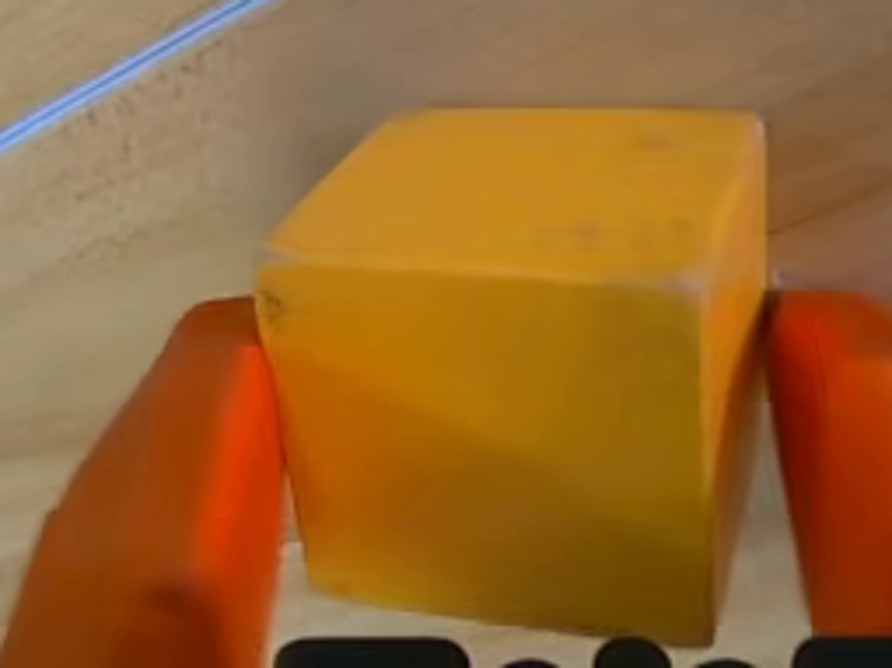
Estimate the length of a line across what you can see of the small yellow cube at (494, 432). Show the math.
Physical size: about 5.2 cm
Opposite edges: (474, 619), (531, 108)
Size in the image = sqrt((531 - 474)^2 + (619 - 108)^2) = 514 px
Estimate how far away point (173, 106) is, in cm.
16.0
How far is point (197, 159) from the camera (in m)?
0.163
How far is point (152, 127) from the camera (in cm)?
16.3
